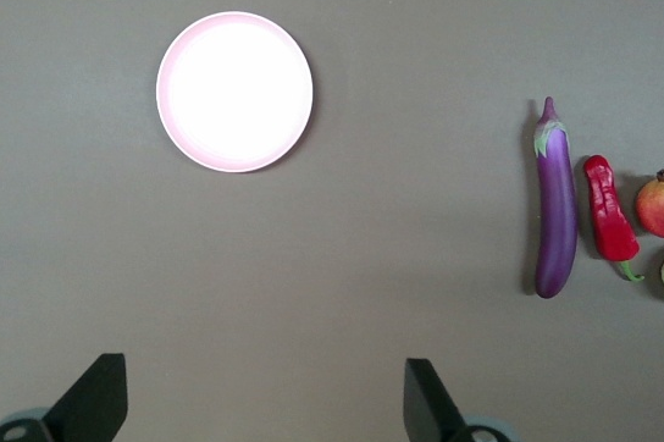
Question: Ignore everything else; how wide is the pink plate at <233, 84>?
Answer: About 19.8 cm

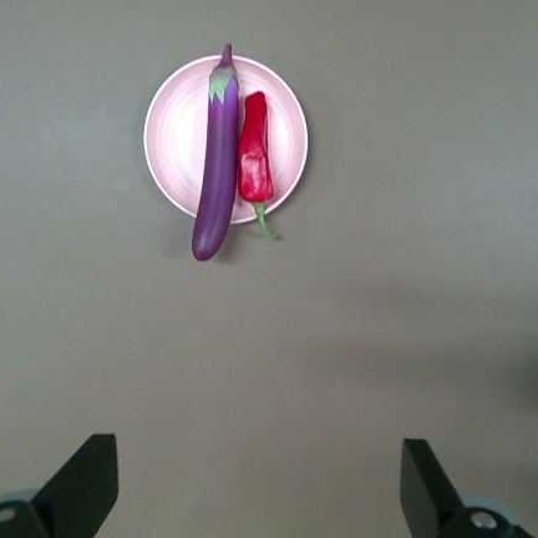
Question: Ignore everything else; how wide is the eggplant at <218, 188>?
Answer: About 3.6 cm

